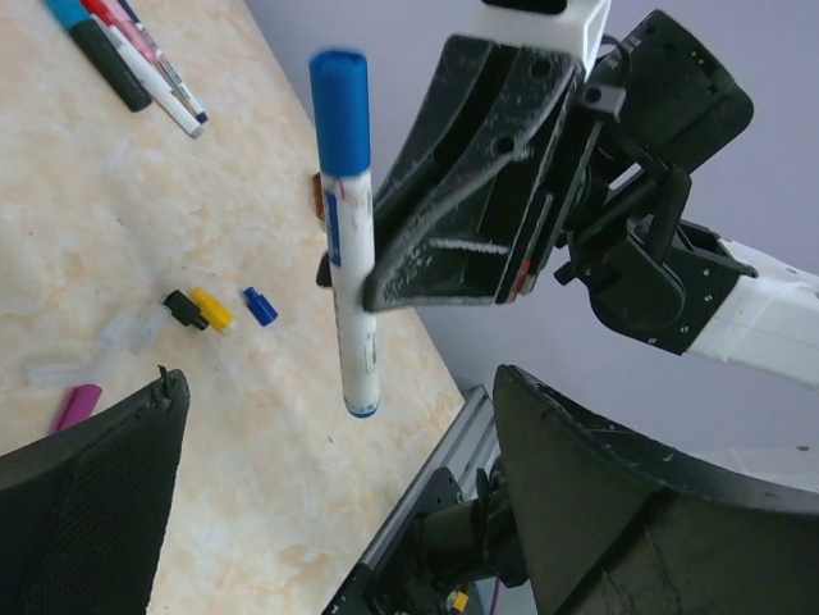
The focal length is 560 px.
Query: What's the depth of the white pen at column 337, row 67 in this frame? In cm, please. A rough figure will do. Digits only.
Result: 14
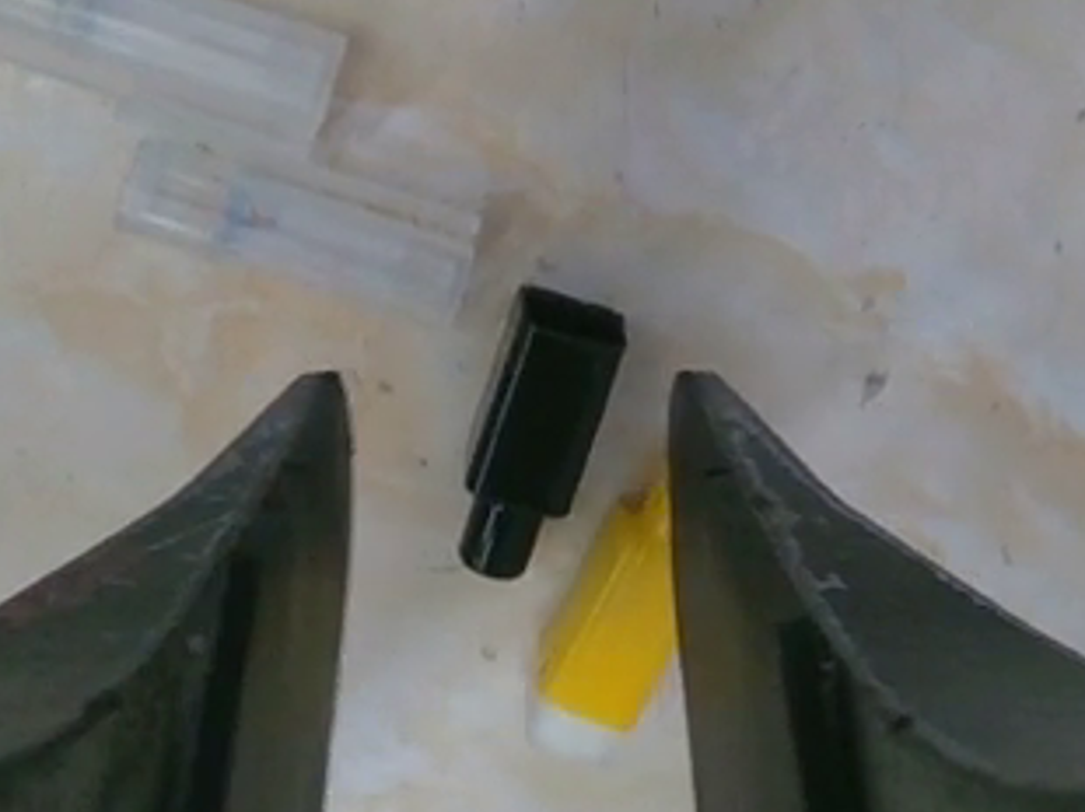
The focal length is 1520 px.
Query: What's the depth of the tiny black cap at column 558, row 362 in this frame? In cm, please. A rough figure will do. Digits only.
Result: 17
